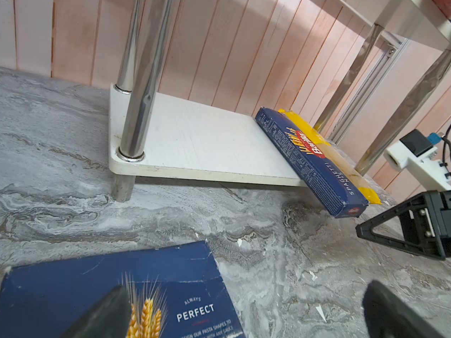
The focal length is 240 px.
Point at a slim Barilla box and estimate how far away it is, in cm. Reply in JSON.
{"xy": [344, 202], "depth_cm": 34.0}
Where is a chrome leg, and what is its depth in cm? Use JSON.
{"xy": [436, 71], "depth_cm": 40.5}
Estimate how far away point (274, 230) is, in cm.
37.1
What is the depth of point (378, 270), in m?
0.41
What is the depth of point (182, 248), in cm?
20.0
